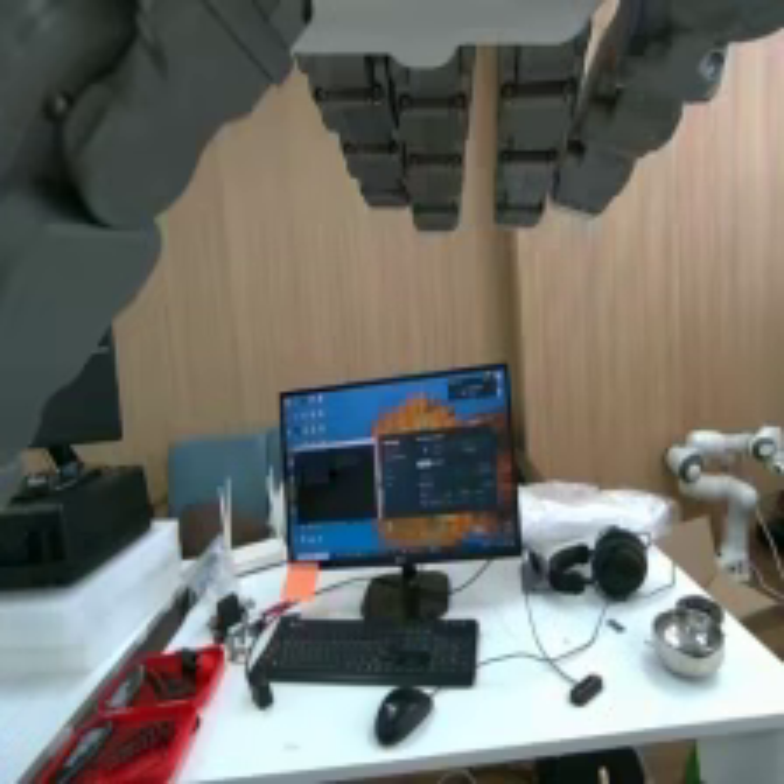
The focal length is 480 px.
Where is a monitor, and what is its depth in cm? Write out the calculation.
Position in the image: (411, 470)
Opposite edges: (288, 493), (512, 477)
Size in the image = √((512 − 288)² + (493 − 477)²) = 225 px
Physical size ≈ 52.3 cm
Depth = focal length × physical size ÷ size in the image = 480 × 52.3 ÷ 225 = 111.6 cm
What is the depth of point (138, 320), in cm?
271.9
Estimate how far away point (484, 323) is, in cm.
274.1
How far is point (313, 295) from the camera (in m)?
2.733
